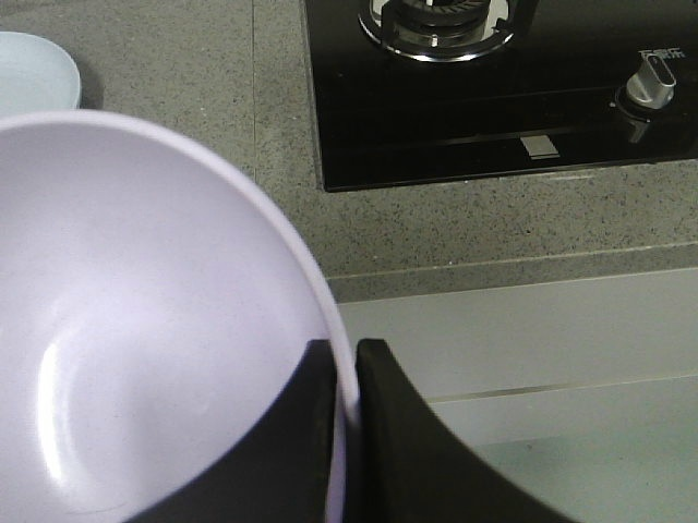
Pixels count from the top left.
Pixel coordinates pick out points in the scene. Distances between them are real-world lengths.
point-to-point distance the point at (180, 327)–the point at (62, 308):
1.4 inches
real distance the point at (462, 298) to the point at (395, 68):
10.3 inches
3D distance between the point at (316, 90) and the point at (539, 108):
8.9 inches
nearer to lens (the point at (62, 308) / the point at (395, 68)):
The point at (62, 308)
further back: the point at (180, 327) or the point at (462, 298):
The point at (462, 298)
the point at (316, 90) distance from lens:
22.0 inches
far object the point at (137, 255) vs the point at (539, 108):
The point at (539, 108)
